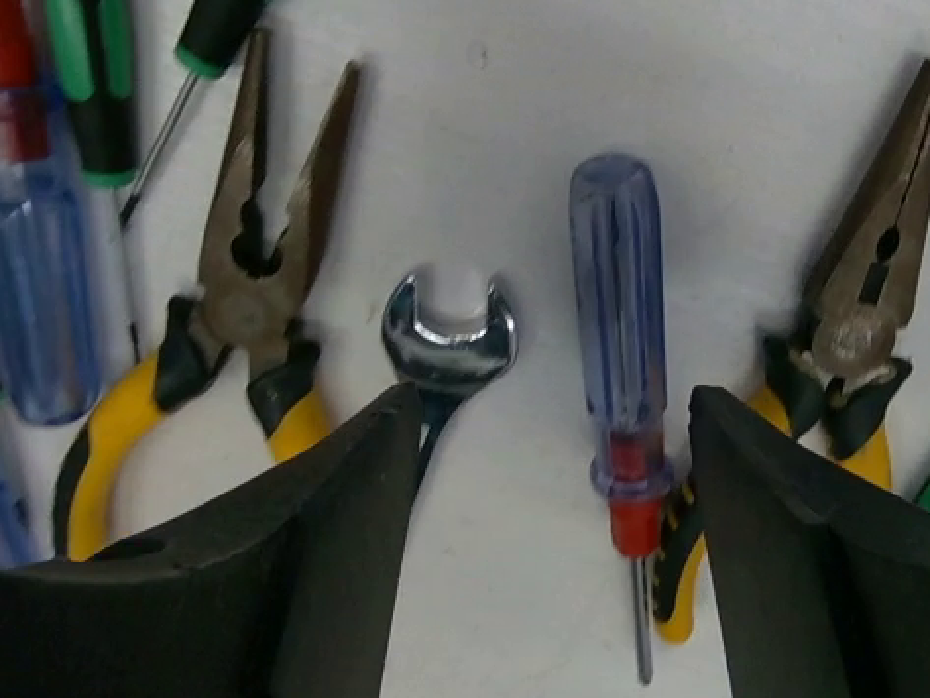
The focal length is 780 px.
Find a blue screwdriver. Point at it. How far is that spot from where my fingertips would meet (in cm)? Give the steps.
Where the fingertips would meet: at (549, 406), depth ≈ 14.9 cm
Blue screwdriver: at (618, 299), depth ≈ 16.1 cm
Ahead = object depth - fingertip depth = 16.1 - 14.9 = 1.2 cm
Right of the fingertips ≈ 1.4 cm
Down from the fingertips ≈ -2.0 cm
Total distance = √(ahead² + right² + down²) = √(1.2² + 1.4² + (-2.0)²) = 2.7 cm
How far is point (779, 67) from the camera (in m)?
0.15
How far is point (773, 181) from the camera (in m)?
0.16
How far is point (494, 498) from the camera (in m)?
0.21
